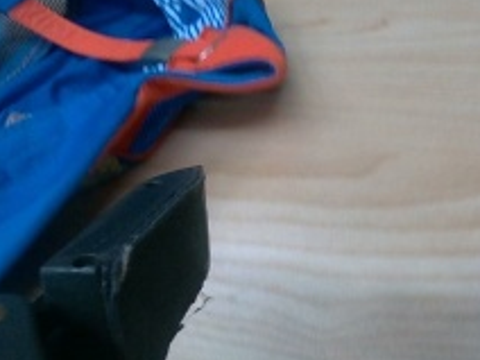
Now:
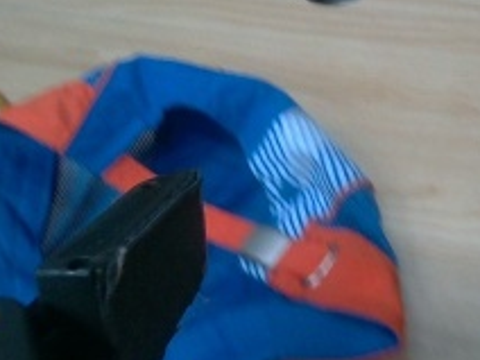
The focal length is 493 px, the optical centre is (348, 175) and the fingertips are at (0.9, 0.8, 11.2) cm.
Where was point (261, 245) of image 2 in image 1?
[159, 50]
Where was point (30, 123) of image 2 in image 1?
out of view
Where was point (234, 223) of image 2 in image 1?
[137, 44]
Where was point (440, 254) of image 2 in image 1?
[330, 58]
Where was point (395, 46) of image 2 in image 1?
out of view
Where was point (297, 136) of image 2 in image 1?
out of view
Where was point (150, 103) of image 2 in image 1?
out of view
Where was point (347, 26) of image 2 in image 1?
out of view
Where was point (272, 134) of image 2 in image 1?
out of view
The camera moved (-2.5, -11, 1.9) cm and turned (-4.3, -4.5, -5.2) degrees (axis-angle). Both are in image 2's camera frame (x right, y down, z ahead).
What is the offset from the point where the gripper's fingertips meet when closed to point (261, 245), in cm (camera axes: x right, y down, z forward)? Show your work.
Same point in image 1: (159, 50)
Lens distortion: small
Corrected for the turn = (159, 50) rotated by (4.3, 4.5, 5.2) degrees = (212, -1)
Shift in y = -1 - 245 = -246 px
Pixels from centre = -1 - 175 = -176 px
Depth = (focal length * move down - pixels from centre * move ahead) / shift = (493 * (-11) - (-176) * 1.9) / (-246) = (-5423 - (-334.4)) / (-246) = -5088.6 / (-246) = 20.7 cm
Right of the camera = (x - centre x) * depth / focal length = (261 - 348) * 20.7 / 493 = -3.7 cm
Down from the camera = (y - centre y) * depth / focal length = (245 - 175) * 20.7 / 493 = 2.9 cm
Offset = (right, down, depth) - fingertips = (-3.7, 2.9, 20.7) - (0.9, 0.8, 11.2) = (-4.6, 2.1, 9.5) cm
Between the fingers? no
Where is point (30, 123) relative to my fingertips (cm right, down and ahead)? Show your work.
Same point in image 1: out of view, so can't triangulate
Depth by eye: about 21.2 cm
Right of the camera = (x - centre x) * depth / focal length = (30 - 348) * 21.2 / 493 = -13.7 cm
Down from the camera = (y - centre y) * depth / focal length = (123 - 175) * 21.2 / 493 = -2.2 cm
Offset = (right, down, depth) - fingertips = (-13.7, -2.2, 21.2) - (0.9, 0.8, 11.2) = (-14.6, -3.0, 10.0) cm
Between the fingers? no
